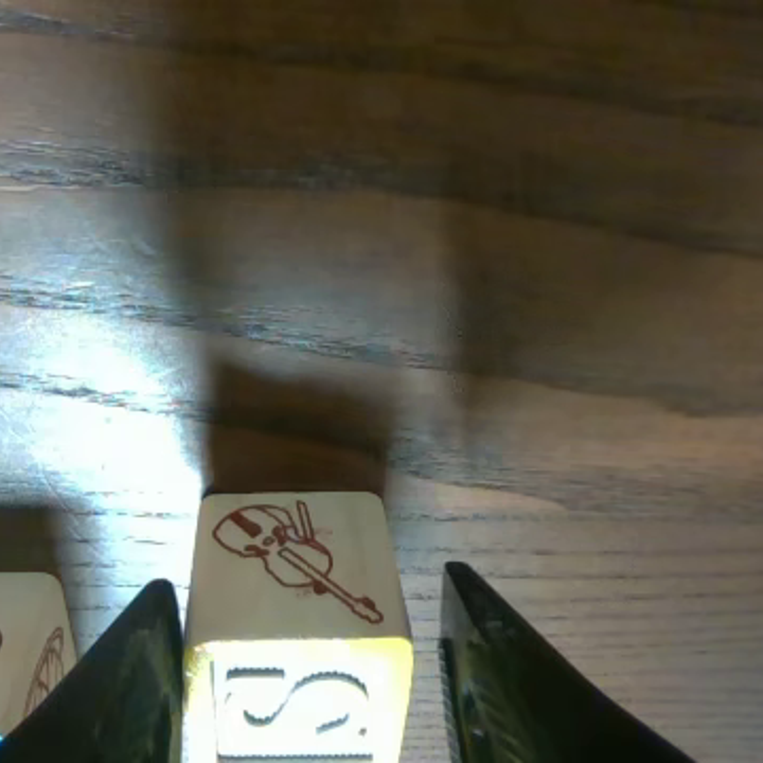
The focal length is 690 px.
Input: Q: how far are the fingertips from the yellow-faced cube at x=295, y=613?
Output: 0.7 cm
